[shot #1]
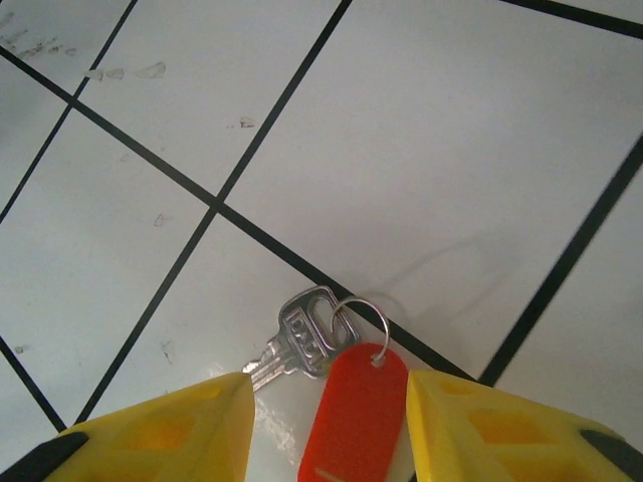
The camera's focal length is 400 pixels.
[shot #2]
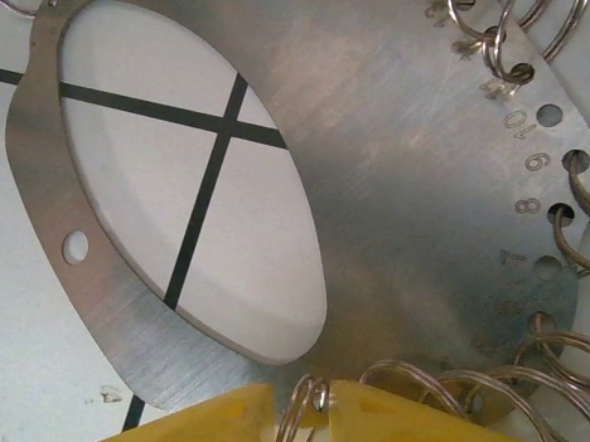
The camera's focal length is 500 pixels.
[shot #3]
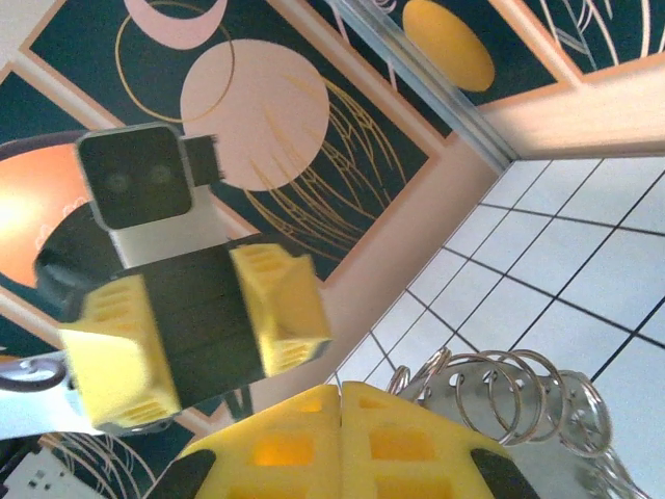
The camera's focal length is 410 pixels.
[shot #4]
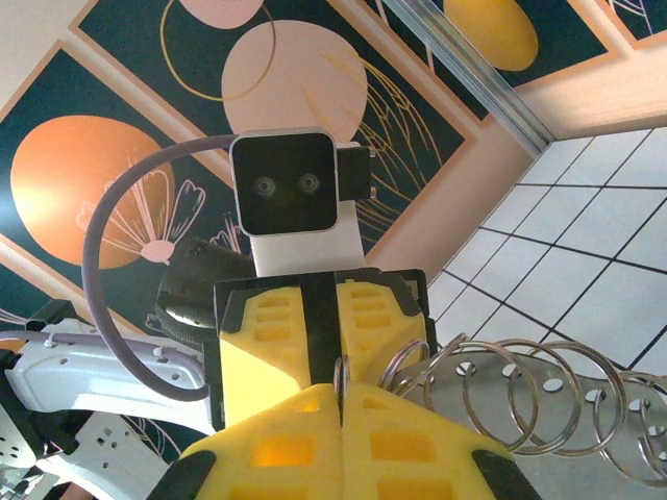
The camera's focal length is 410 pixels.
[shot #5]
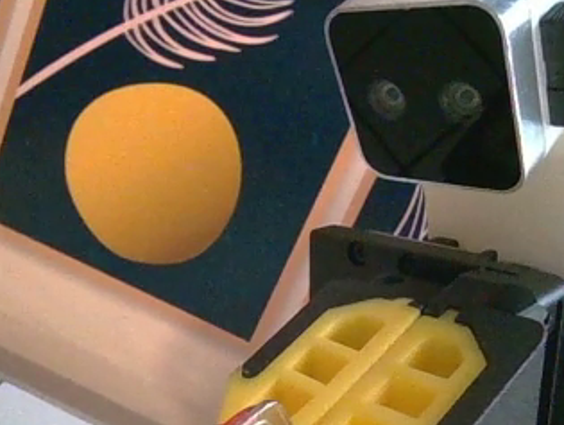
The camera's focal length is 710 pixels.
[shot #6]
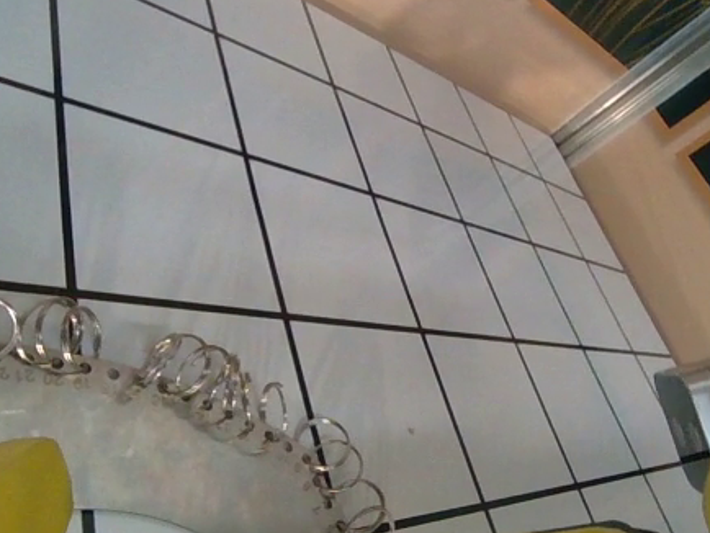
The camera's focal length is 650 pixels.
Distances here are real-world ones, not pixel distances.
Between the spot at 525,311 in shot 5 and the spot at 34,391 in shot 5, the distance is 0.62 m.
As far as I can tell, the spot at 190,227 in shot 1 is 0.14 m from the camera.
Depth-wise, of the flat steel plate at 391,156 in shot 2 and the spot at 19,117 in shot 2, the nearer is the flat steel plate at 391,156 in shot 2.
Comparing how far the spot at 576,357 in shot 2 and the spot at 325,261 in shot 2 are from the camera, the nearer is the spot at 576,357 in shot 2.
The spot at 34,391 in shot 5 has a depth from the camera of 0.66 m.
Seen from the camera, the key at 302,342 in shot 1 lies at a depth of 0.12 m.
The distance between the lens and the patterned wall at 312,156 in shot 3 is 0.74 m.
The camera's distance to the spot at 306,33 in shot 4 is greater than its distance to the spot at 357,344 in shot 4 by 0.59 m.
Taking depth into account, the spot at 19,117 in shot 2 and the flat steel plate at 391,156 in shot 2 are 0.11 m apart.
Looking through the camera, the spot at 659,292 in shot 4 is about 0.38 m away.
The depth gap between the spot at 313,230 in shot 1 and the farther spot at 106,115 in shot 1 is 0.04 m.
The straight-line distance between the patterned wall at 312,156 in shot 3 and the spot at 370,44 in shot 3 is 0.22 m.
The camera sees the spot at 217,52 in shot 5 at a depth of 0.67 m.
